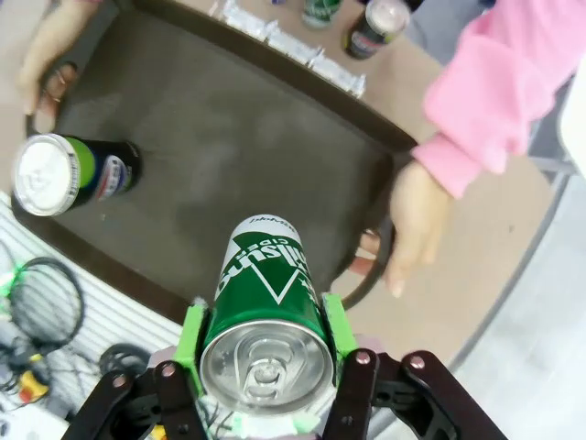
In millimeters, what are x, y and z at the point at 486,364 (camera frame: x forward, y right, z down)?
(1520, 1070, 754)

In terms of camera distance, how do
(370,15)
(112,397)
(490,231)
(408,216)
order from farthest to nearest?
(490,231) → (370,15) → (408,216) → (112,397)

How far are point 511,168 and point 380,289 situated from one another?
0.35 metres

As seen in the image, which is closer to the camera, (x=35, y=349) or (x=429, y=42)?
(x=35, y=349)

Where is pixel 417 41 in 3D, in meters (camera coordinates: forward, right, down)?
(1.212, 0.533, -0.804)

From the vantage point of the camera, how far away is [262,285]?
0.13 metres

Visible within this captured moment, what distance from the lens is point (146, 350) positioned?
2.282ft

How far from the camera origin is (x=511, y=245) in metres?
0.57

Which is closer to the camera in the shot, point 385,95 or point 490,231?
point 385,95

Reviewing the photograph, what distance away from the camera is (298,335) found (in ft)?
0.36

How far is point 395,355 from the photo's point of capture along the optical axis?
1.950ft

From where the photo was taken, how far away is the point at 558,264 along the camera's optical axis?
4.643ft

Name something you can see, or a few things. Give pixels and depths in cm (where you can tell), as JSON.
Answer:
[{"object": "tray", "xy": [229, 155]}, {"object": "green can", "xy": [266, 302], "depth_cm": 11.7}]

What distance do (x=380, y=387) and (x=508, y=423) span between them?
5.676 ft

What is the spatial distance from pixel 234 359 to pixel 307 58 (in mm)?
454

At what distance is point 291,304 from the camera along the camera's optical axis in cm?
11.9

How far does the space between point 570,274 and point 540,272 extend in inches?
8.26

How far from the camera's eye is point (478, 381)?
4.915ft
